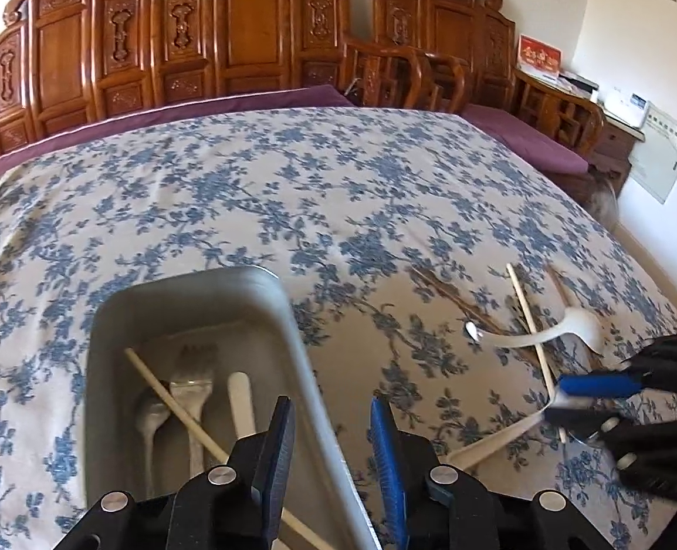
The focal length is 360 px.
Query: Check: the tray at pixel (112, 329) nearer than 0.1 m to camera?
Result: nope
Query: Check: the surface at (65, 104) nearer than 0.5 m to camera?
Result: nope
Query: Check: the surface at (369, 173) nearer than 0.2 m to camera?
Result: nope
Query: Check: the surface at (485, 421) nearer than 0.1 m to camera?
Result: nope
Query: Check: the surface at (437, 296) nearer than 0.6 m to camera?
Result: yep
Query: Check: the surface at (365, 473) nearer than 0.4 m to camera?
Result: yep
